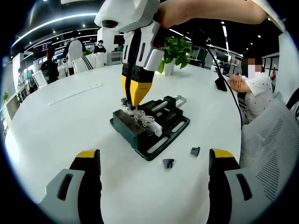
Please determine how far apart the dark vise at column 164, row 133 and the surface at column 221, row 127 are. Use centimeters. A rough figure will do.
Approx. 17 cm.
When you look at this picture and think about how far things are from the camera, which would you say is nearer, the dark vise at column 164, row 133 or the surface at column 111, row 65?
The dark vise at column 164, row 133.
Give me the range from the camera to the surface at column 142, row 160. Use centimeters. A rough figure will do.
Approx. 15 cm.
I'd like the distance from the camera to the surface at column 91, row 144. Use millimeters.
Approx. 163 mm.
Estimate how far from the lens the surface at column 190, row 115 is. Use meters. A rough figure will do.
Approx. 0.27 m.
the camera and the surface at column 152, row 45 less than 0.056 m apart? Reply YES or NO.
NO.
